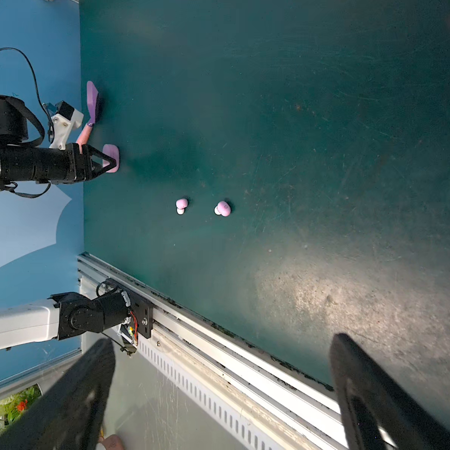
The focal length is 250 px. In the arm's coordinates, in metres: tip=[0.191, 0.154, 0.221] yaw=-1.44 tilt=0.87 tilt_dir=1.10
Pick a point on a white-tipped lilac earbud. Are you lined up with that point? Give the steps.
White-tipped lilac earbud: pixel (223, 209)
Going straight down, the gripper lands at: (362, 254)
Offset right in the picture ≈ -0.170 m
Offset up in the picture ≈ 0.037 m
Picture right, in the arm's axes = (cos(yaw), sin(yaw)) = (cos(-1.44), sin(-1.44)) = (0.130, -0.991)
Picture up, in the arm's axes = (-sin(yaw), cos(yaw)) = (0.991, 0.130)
Move = offset right · picture right + offset up · picture up = -0.170 · (0.130, -0.991) + 0.037 · (0.991, 0.130) = (0.015, 0.173) m
Goal = tip + move = (0.191, 0.154) + (0.015, 0.173) = (0.206, 0.327) m
Distance to move = √(0.015² + 0.173²) = 0.174 m
Lined up (within 0.02 m)? 0.174 ≥ 0.02, so no
